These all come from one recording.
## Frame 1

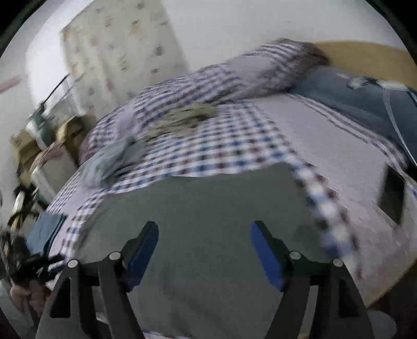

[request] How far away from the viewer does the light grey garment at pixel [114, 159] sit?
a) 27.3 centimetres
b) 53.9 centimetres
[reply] b
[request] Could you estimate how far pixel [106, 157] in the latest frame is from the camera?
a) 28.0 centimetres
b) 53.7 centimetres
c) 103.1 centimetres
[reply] b
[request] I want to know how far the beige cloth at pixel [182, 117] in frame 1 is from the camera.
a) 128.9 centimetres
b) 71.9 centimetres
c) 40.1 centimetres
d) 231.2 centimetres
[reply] b
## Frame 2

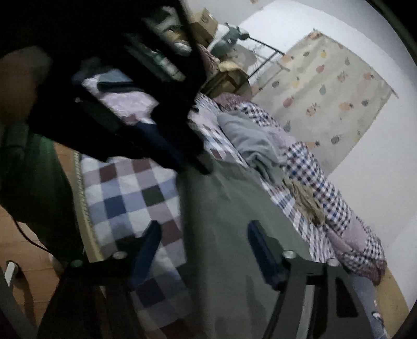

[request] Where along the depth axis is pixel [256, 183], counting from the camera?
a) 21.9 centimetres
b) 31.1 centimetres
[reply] b
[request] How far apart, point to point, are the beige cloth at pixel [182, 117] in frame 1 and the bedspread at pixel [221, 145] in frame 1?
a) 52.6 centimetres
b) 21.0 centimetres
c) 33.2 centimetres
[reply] c
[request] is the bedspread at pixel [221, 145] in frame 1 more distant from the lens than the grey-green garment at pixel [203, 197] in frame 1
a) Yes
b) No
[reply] a
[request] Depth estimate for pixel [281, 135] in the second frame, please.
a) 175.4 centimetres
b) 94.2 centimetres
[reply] b
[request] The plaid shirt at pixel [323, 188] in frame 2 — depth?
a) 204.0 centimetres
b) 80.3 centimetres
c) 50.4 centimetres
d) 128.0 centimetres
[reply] b
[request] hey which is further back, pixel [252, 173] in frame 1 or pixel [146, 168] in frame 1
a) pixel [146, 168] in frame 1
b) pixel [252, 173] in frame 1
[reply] a
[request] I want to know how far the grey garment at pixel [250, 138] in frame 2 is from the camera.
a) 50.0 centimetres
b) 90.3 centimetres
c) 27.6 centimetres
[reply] a
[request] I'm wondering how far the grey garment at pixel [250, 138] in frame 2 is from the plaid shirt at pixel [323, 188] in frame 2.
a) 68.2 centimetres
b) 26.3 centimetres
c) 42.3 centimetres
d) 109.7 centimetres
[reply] a
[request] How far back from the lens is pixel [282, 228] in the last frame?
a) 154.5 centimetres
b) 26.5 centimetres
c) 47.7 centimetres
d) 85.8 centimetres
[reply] b
